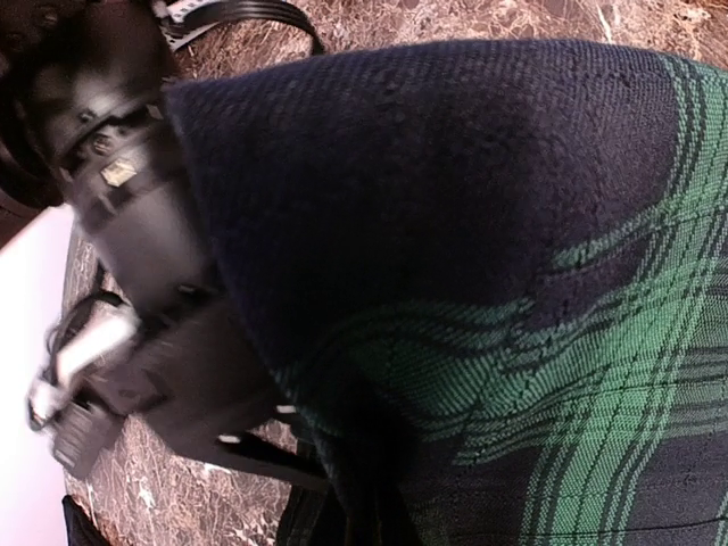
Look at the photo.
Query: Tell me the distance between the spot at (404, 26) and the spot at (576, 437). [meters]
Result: 0.247 m
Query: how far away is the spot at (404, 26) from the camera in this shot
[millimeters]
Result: 218 mm
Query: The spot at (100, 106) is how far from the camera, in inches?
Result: 3.4 in
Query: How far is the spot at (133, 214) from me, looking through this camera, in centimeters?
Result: 9.6 cm
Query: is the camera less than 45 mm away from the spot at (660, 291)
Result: no
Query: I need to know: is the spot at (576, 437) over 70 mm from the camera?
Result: yes
